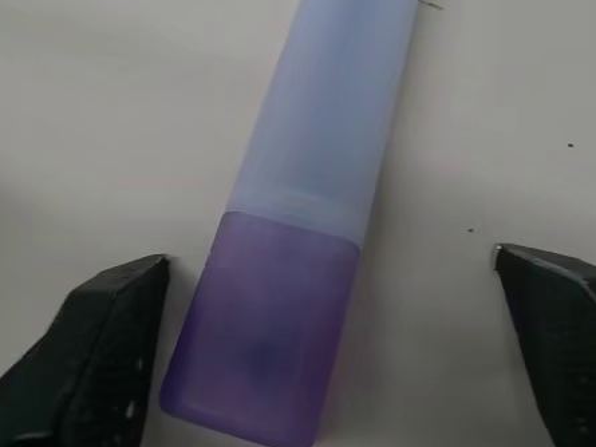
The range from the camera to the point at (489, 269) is 10.6 centimeters.
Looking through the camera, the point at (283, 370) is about 8.3 centimeters away.
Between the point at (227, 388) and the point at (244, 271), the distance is 1.9 centimeters.
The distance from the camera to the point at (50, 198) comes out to 11.0 centimeters.
